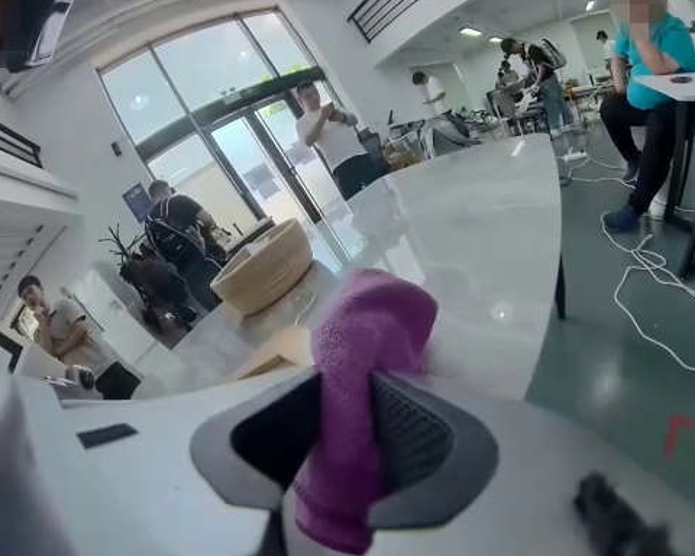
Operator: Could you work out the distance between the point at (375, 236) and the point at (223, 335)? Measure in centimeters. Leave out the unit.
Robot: 35.8
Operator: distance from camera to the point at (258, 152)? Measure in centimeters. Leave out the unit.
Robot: 305.3
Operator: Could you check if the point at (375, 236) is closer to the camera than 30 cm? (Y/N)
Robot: N
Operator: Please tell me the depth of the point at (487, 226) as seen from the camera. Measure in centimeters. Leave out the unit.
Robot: 24.1
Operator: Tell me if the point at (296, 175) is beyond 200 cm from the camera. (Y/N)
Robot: Y
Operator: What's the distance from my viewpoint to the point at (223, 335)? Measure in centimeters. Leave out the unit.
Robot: 40.4
